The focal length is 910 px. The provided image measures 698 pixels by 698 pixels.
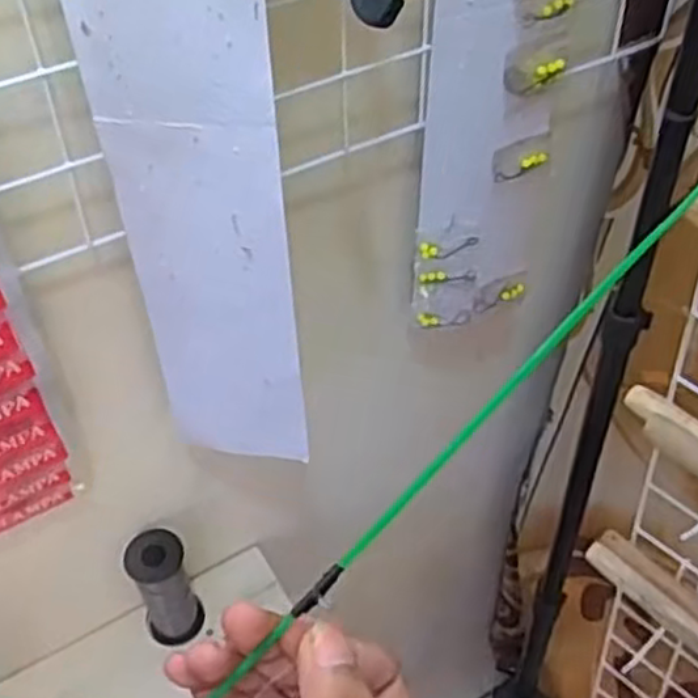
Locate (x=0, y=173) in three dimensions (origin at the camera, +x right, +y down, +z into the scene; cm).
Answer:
(-19.2, -9.7, 49.1)

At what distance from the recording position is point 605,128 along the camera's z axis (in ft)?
2.460

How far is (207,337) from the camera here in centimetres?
58.6

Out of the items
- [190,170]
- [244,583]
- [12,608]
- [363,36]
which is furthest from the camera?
[244,583]

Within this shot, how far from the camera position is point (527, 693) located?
3.357 feet

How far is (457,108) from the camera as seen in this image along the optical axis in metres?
0.602

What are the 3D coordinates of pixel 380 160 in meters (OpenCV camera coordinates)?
(0.022, -0.134, 0.643)

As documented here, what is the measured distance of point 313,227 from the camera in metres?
0.667

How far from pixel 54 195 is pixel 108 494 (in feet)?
0.889

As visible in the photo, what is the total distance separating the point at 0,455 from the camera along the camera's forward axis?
0.592 meters

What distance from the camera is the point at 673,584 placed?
0.711m

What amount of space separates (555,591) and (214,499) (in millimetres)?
330

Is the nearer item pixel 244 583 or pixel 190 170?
pixel 190 170

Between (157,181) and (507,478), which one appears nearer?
(157,181)

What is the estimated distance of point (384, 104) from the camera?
0.603m

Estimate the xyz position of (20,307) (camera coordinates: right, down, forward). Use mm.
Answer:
(-191, -24, 522)

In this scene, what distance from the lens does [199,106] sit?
46.5 cm

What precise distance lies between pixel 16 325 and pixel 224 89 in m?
0.189

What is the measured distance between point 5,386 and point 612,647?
0.606 metres

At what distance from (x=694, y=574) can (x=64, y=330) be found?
492 millimetres

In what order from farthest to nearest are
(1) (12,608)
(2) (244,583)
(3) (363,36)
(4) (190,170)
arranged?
(2) (244,583), (1) (12,608), (3) (363,36), (4) (190,170)

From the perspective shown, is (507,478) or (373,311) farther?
(507,478)

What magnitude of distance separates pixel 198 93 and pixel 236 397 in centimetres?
23.4
